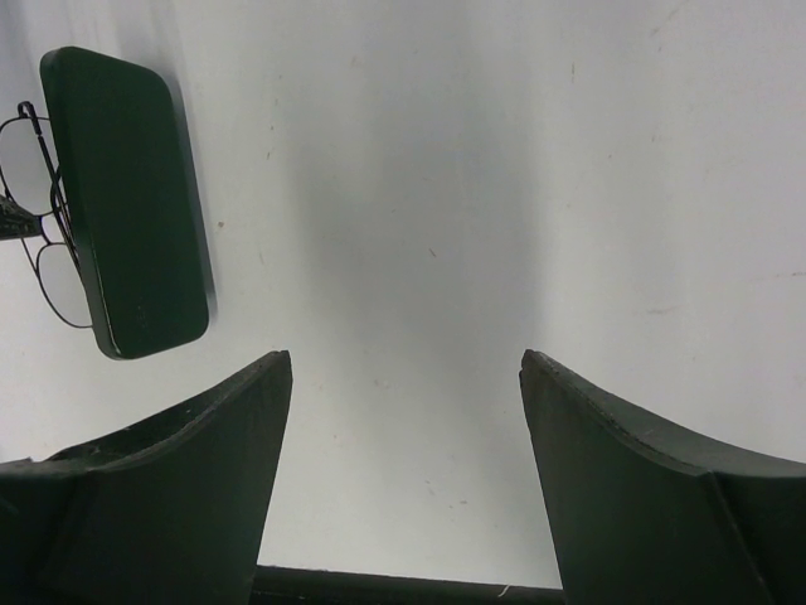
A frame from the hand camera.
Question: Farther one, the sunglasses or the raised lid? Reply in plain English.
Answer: Ranking the sunglasses and the raised lid by depth, the farther comes out as the sunglasses.

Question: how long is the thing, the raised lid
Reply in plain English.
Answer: The longest measurement of the raised lid is around 16.2 centimetres.

